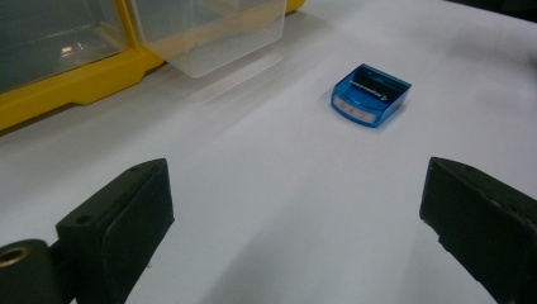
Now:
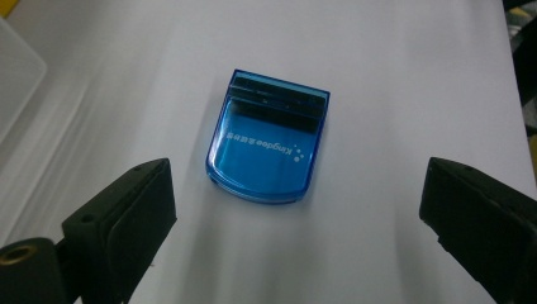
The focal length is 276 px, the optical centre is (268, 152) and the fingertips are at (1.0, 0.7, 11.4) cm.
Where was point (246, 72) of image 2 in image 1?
[368, 66]
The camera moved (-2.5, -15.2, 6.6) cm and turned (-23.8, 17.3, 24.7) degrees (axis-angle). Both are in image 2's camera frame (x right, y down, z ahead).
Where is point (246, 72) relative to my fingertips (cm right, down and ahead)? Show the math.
Match in image 1: (368, 66)
Lens distortion: small
Corrected for the turn = (368, 66) rotated by (23.8, -17.3, -24.7) degrees = (214, -104)
Disparity in y = -104 - 72 = -176 px
Pixels from centre = -104 - 152 = -256 px
Depth = (focal length * move down - pixels from centre * move ahead) / disparity = (276 * (-15.2) - (-256) * 6.6) / (-176) = (-4195.2 - (-1689.6)) / (-176) = -2505.6 / (-176) = 14.2 cm
Right of the camera = (x - centre x) * depth / focal length = (246 - 268) * 14.2 / 276 = -1.1 cm
Down from the camera = (y - centre y) * depth / focal length = (72 - 152) * 14.2 / 276 = -4.1 cm
Offset = (right, down, depth) - fingertips = (-1.1, -4.1, 14.2) - (1.0, 0.7, 11.4) = (-2.1, -4.8, 2.8) cm
Between the fingers? no
